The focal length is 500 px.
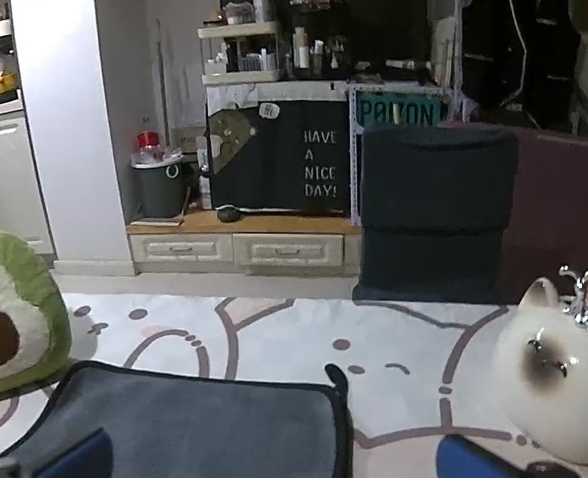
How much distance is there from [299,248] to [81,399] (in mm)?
1760

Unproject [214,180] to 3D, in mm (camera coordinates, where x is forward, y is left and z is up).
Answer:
(2226, 351, 267)

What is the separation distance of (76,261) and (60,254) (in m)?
0.100

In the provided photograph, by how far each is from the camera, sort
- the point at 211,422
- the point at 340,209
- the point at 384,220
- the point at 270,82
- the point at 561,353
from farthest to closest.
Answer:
the point at 340,209, the point at 270,82, the point at 384,220, the point at 211,422, the point at 561,353

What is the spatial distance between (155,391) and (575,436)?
0.393 meters

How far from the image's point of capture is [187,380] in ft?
1.581

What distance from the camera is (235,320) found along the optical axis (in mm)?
597

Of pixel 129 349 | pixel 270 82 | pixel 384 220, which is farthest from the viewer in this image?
pixel 270 82

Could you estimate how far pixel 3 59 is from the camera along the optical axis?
7.193 ft

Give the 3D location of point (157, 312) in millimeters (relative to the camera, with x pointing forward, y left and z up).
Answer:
(615, 173, -91)

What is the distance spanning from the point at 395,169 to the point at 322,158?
988 mm

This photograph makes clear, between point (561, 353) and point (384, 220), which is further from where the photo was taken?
point (384, 220)

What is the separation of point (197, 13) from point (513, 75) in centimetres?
145.7

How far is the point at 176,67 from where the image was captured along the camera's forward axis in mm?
2366

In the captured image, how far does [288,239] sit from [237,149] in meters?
0.451

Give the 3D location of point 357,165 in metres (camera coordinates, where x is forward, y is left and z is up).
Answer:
(2.041, -0.260, 0.302)

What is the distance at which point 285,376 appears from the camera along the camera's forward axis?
497 millimetres

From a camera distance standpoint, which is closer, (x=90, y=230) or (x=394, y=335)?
(x=394, y=335)

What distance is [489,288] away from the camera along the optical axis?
4.103 ft

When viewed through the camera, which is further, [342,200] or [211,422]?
[342,200]

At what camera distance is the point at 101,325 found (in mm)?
592

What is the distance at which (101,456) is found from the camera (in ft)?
0.358

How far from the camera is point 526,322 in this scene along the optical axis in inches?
16.70
